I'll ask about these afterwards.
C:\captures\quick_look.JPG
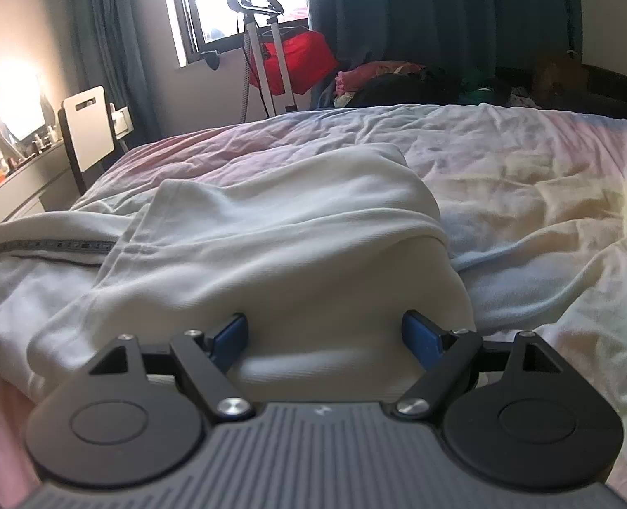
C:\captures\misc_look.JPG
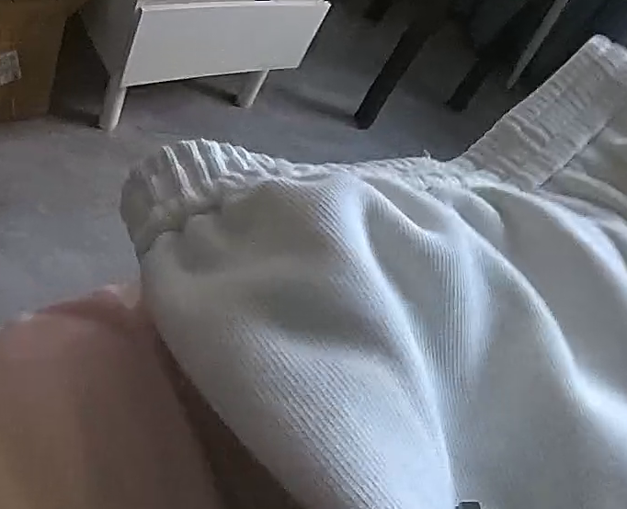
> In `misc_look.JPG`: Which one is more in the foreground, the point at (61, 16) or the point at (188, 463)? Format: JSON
{"estimate": "point at (188, 463)"}
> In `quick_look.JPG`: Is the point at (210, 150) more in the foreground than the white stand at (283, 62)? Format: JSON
{"estimate": true}
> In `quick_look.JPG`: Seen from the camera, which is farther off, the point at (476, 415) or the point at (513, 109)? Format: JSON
{"estimate": "point at (513, 109)"}
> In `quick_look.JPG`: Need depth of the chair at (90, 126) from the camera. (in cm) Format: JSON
{"estimate_cm": 107.1}
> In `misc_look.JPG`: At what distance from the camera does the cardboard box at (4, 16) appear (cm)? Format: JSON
{"estimate_cm": 94.0}
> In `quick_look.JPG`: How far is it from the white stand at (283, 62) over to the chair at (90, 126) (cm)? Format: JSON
{"estimate_cm": 95.2}
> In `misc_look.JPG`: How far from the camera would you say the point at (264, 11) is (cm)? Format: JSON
{"estimate_cm": 110.8}
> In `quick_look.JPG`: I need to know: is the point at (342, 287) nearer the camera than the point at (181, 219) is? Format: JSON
{"estimate": true}
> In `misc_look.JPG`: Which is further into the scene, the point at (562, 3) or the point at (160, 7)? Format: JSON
{"estimate": "point at (562, 3)"}
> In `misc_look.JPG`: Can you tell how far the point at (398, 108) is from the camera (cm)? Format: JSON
{"estimate_cm": 153.9}
